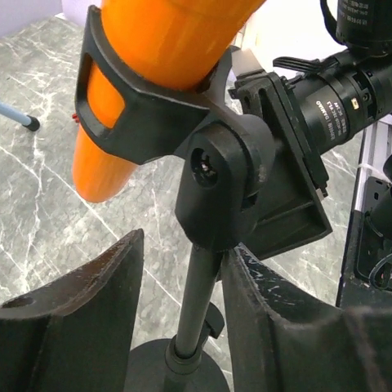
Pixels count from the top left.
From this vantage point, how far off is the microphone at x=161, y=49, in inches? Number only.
3.1
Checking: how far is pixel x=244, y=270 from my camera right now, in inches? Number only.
3.9
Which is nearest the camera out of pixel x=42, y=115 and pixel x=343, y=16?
pixel x=343, y=16
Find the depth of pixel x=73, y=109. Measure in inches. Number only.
22.2
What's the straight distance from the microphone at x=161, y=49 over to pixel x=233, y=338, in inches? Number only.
3.0
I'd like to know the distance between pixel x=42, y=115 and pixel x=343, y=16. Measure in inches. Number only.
18.3
